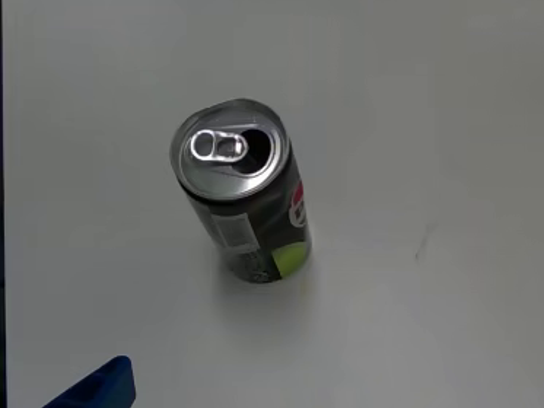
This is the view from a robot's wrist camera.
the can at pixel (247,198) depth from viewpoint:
24.2 centimeters
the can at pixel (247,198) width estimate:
4.9 centimeters
